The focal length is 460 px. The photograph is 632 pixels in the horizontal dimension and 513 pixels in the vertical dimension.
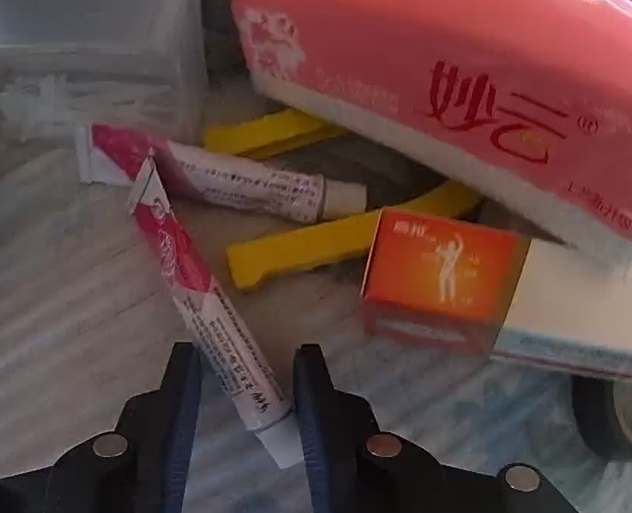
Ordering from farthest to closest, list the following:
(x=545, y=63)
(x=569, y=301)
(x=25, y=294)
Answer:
1. (x=25, y=294)
2. (x=569, y=301)
3. (x=545, y=63)

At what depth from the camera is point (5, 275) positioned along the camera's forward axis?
128 mm

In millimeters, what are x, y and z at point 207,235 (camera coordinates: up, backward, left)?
(6, -143, 34)

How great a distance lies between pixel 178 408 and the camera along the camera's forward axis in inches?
3.48

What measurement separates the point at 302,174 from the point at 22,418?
0.117m

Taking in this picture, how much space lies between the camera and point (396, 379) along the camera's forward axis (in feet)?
0.430

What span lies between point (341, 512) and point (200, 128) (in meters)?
0.133

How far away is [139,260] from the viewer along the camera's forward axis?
0.450ft

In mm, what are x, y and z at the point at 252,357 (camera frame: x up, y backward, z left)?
(-27, -120, 16)

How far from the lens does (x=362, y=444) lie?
0.080 metres

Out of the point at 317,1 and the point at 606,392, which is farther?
the point at 606,392

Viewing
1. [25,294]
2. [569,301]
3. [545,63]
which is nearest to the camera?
[545,63]

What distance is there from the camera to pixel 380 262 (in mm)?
113

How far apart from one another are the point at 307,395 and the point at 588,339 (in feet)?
0.234

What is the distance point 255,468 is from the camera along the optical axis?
0.393 ft

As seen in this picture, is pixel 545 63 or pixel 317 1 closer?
pixel 545 63

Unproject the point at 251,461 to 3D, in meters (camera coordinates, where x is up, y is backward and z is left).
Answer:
(-0.058, -0.120, 0.017)

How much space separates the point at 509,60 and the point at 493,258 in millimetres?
48

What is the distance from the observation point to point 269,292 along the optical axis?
0.138m

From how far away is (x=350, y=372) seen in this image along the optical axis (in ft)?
0.432

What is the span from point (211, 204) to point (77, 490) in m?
0.103

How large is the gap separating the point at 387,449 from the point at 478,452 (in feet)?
0.217
